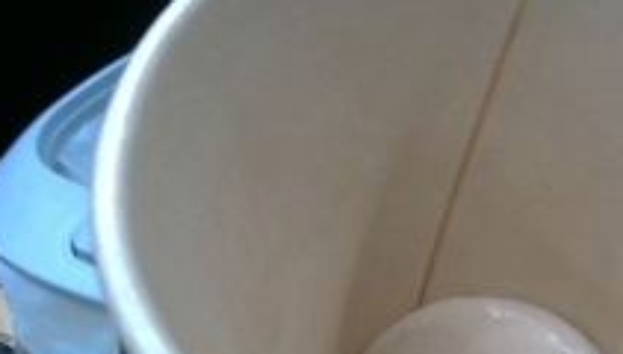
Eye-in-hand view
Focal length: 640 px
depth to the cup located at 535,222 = 13.2 centimeters.
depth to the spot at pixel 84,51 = 151.4 centimeters.
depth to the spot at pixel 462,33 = 11.1 centimeters.
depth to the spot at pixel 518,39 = 10.8 centimeters.
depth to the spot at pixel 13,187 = 25.4 centimeters.
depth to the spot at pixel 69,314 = 22.9 centimeters.
